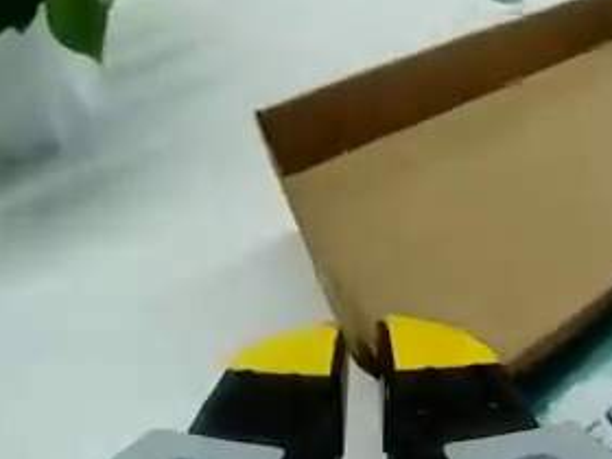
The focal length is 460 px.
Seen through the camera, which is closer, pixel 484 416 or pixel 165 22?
pixel 484 416

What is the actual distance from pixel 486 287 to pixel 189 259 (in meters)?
0.189

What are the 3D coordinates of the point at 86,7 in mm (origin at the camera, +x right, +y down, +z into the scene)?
(-146, -131, 248)

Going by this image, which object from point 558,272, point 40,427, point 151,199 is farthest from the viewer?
point 151,199

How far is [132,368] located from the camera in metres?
0.250

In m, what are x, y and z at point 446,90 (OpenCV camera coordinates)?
(0.079, -0.077, 0.243)

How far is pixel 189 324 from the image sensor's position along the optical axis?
0.261 metres

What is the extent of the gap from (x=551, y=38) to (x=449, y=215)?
15.4 centimetres

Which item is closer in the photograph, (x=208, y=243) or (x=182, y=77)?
(x=208, y=243)

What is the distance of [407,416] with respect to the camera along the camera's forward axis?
77mm

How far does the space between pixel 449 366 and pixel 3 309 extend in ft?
1.060

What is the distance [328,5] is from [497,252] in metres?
0.369

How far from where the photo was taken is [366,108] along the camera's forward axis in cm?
23.7

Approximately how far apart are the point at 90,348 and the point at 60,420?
53 mm

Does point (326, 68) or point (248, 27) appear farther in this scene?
point (248, 27)

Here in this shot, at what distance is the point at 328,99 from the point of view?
23.0 centimetres

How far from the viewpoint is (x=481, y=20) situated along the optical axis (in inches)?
14.84

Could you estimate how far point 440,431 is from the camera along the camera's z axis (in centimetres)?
7.2

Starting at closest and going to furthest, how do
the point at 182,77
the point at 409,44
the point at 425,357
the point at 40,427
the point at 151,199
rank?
1. the point at 425,357
2. the point at 40,427
3. the point at 151,199
4. the point at 409,44
5. the point at 182,77

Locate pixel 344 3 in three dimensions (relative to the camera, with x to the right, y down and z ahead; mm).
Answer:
(37, -233, 437)

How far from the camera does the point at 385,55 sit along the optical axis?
0.371 metres

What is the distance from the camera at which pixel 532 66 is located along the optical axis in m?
0.249
